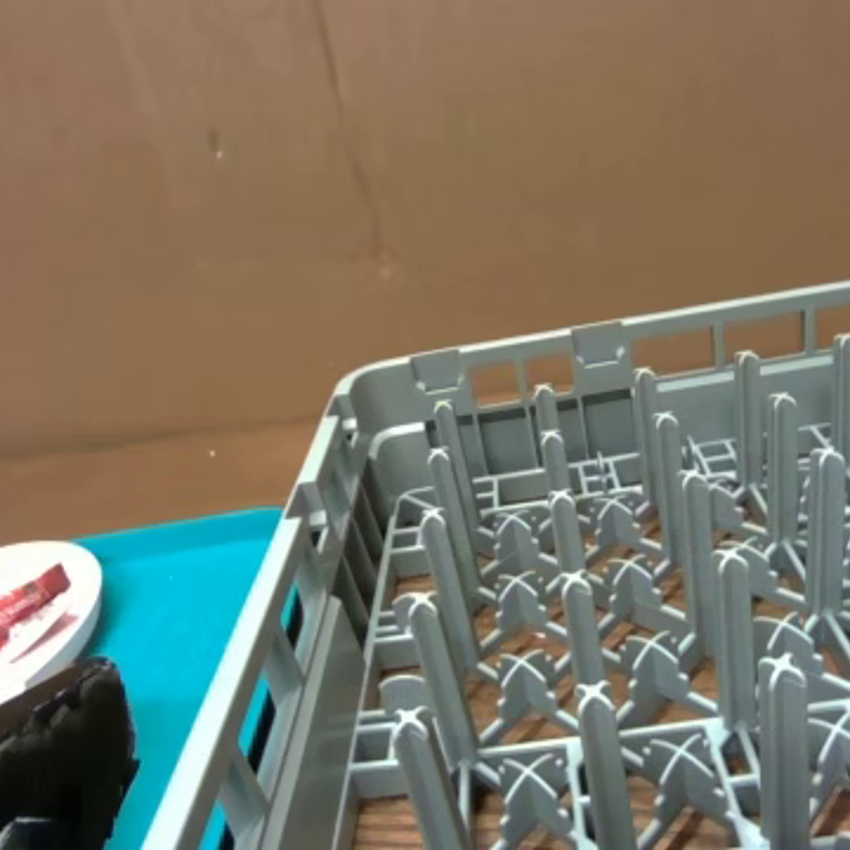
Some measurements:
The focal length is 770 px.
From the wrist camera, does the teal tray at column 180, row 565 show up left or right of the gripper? Left
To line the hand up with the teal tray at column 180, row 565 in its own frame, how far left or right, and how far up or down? Left 20.0 cm / down 21.2 cm
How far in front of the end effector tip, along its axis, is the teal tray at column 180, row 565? 33.0 cm
